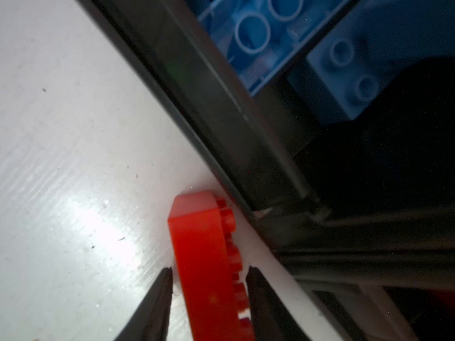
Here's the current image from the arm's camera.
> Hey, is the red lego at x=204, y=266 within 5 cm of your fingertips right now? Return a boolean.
True
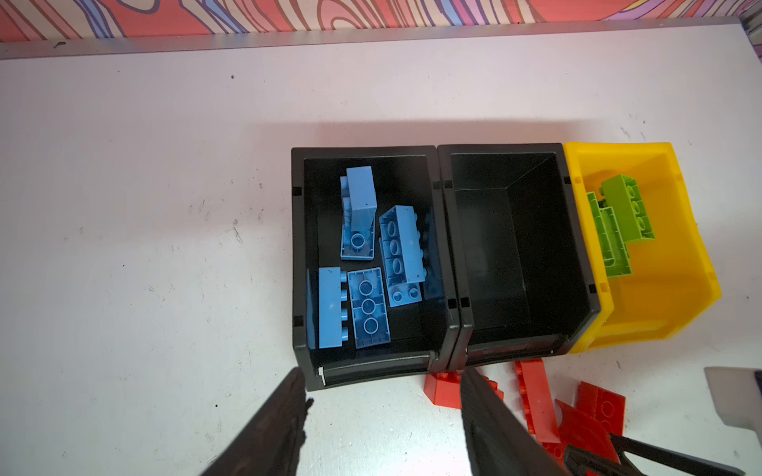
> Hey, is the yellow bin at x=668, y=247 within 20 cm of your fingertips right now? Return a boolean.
False
